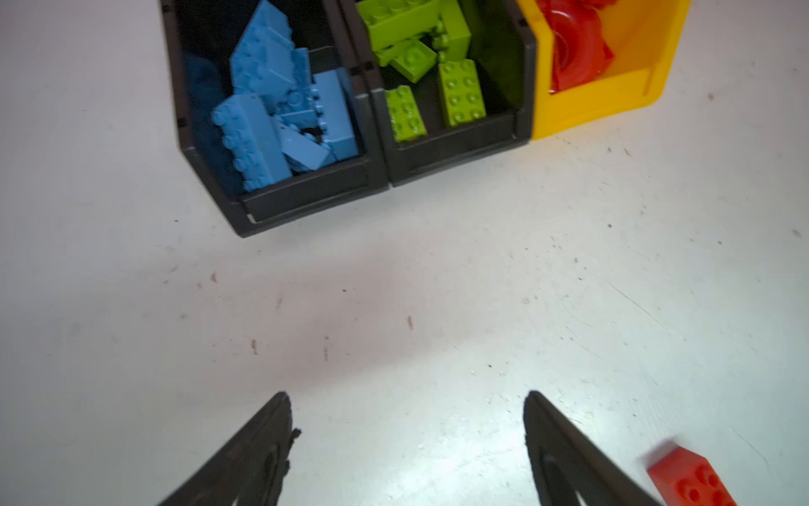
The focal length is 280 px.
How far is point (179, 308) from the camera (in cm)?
22.8
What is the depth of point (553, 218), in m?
0.247
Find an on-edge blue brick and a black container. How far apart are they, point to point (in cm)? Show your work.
On-edge blue brick: at (240, 117), depth ≈ 20.3 cm
Black container: at (203, 25), depth ≈ 23.0 cm
Difference in the image plane ≈ 9.4 cm
Depth difference = 23.0 − 20.3 = 2.7 cm
Straight-line distance = √(difference in the image plane² + depth difference²) = √(9.4² + 2.7²) = 9.8 cm
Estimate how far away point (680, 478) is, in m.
0.186
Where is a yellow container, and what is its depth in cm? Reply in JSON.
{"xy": [641, 25], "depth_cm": 23.2}
